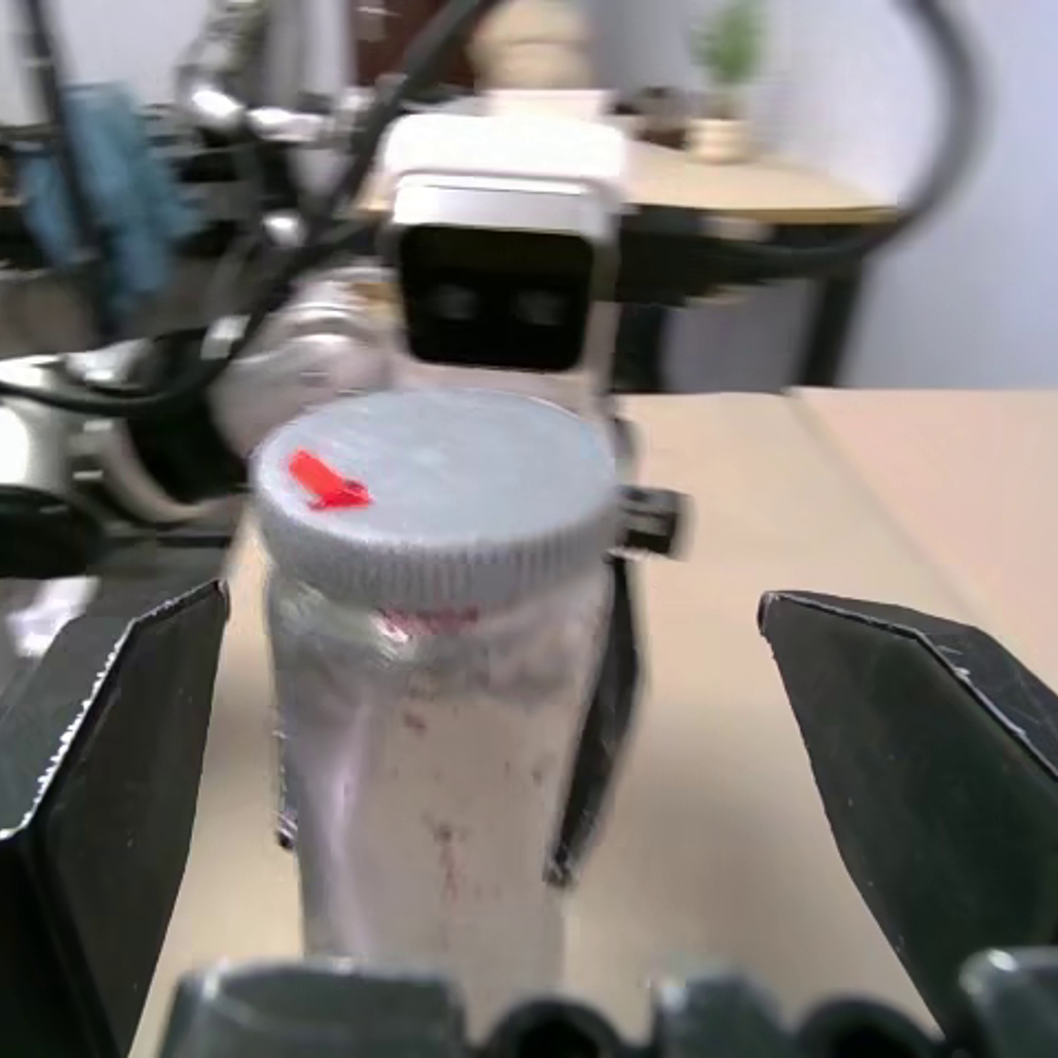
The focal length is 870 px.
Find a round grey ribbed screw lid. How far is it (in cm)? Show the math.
Pixel: (494, 486)
Endpoints: (256, 501), (618, 501)
Apparent span = 618 - 256 = 362 px
Actual span ≈ 4.3 cm
Distance from the camera = focal length * actual span / apparent span = 870 * 4.3 / 362 = 10.3 cm
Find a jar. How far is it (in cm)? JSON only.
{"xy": [441, 523], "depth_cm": 9.5}
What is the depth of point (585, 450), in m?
0.112
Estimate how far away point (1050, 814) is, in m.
0.061
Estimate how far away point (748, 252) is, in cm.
17.8
